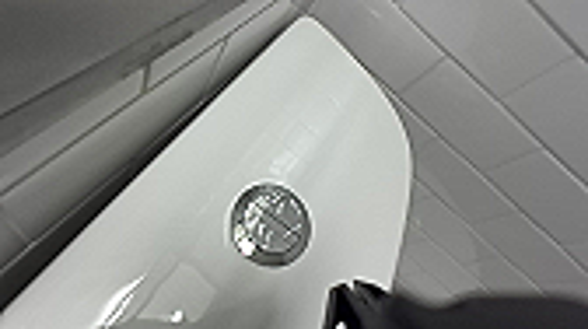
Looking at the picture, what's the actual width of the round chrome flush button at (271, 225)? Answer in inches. Roughly 2.2 in.
